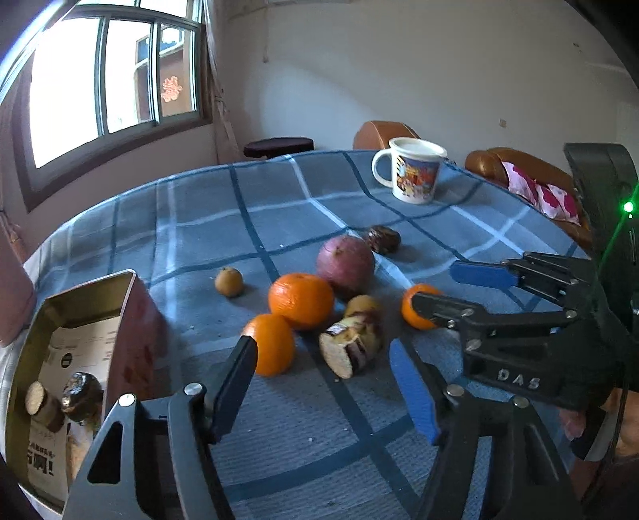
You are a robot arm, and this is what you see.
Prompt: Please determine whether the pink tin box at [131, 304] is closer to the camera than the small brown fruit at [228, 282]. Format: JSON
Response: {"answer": true}

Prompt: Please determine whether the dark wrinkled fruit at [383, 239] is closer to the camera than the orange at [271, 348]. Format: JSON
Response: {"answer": false}

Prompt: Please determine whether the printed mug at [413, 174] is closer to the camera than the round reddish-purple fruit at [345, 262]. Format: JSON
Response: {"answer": false}

